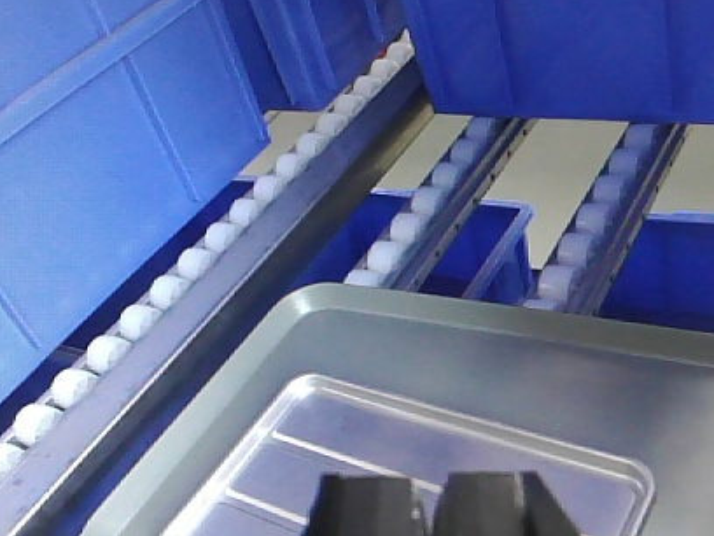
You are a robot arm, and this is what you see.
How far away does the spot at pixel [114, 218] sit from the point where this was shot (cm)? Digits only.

67.0

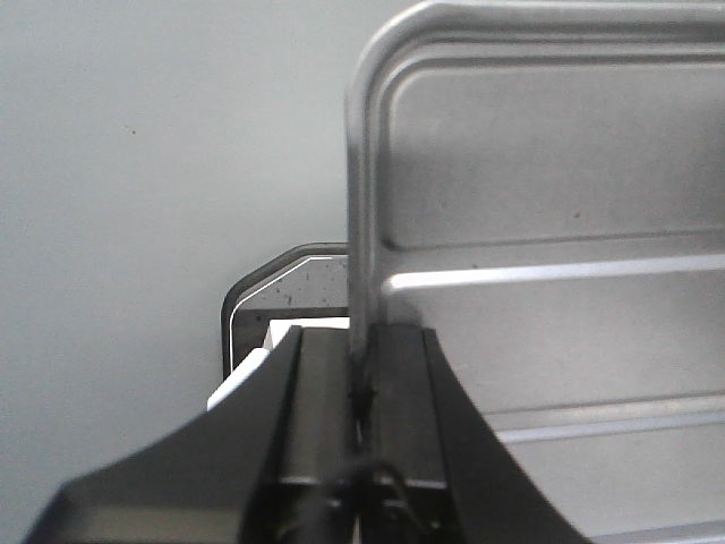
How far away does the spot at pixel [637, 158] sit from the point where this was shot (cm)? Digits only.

12.3

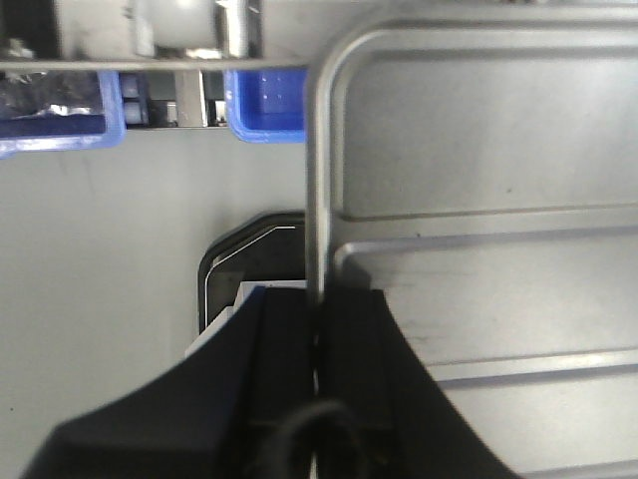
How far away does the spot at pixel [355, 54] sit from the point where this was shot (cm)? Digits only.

11.0

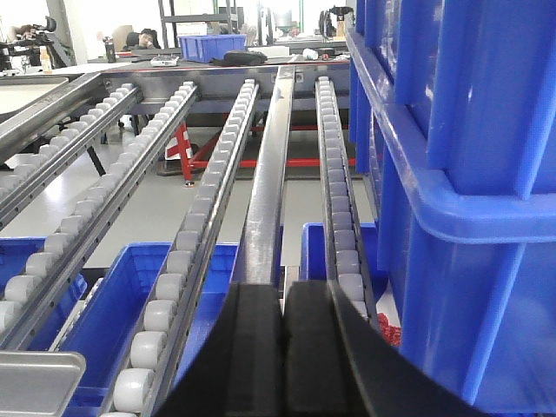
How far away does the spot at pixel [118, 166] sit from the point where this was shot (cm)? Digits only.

70.5

